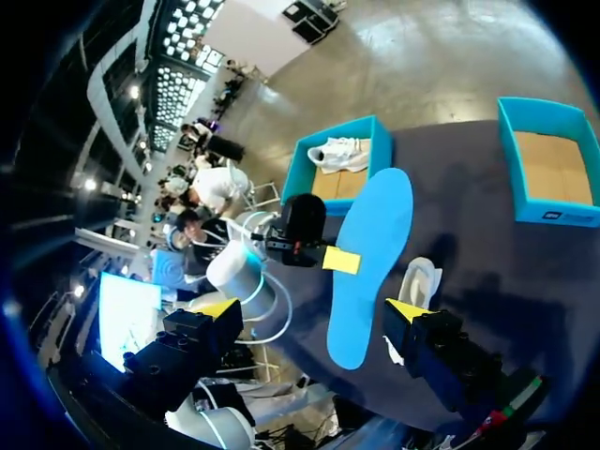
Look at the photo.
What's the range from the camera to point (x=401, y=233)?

18.7 cm

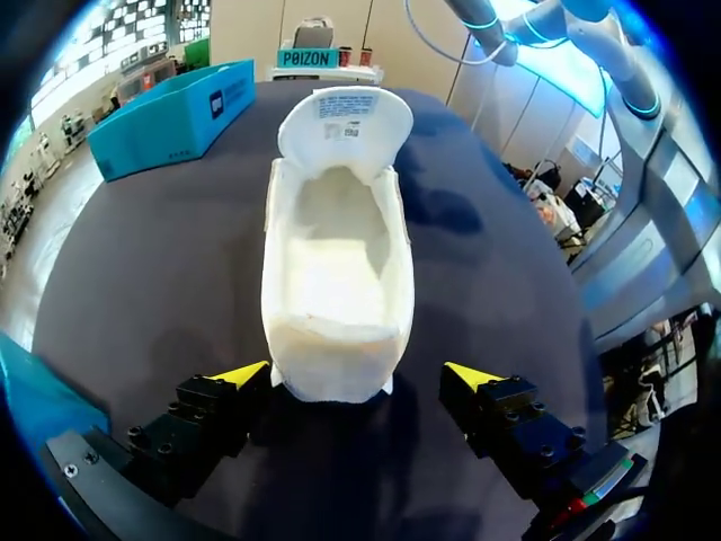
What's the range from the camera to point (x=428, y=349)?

19.8 cm

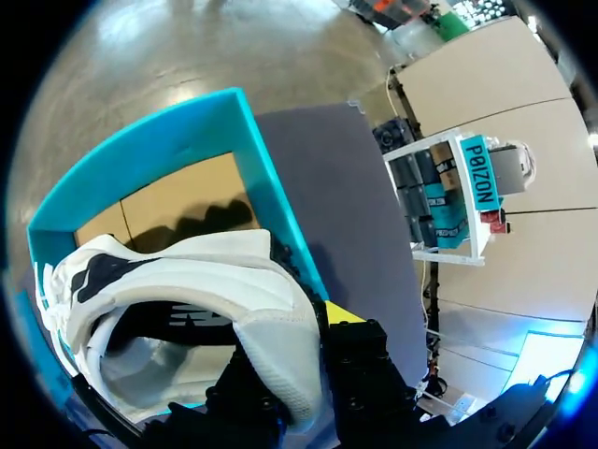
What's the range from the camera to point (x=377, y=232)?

41.1 cm

